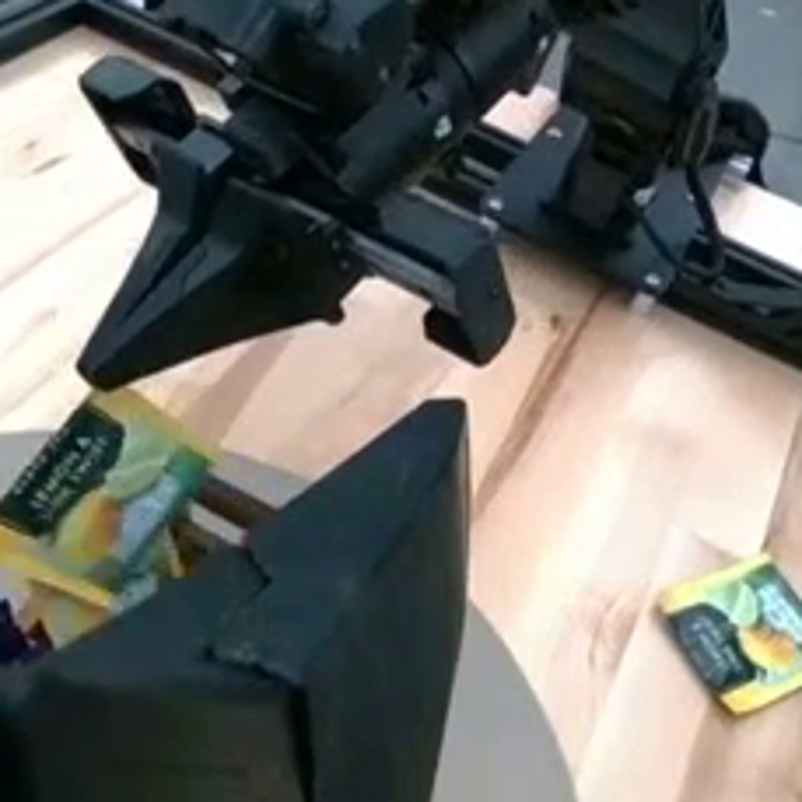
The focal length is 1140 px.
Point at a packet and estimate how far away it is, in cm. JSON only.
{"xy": [754, 642], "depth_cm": 52.8}
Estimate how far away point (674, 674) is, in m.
0.506
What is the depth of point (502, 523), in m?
0.541
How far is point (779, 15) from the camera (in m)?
3.457
